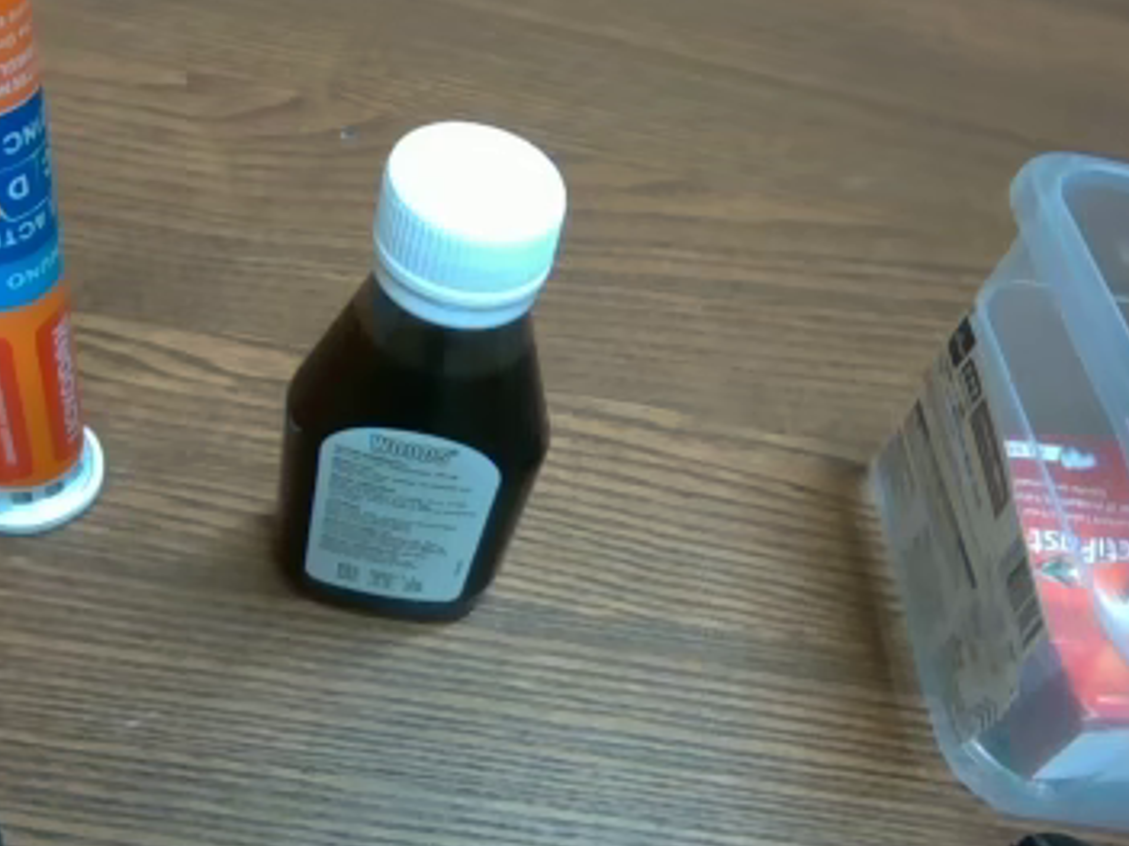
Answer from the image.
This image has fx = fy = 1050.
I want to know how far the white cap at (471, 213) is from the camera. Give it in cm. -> Roughly 16 centimeters from the viewpoint.
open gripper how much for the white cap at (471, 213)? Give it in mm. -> 29 millimeters
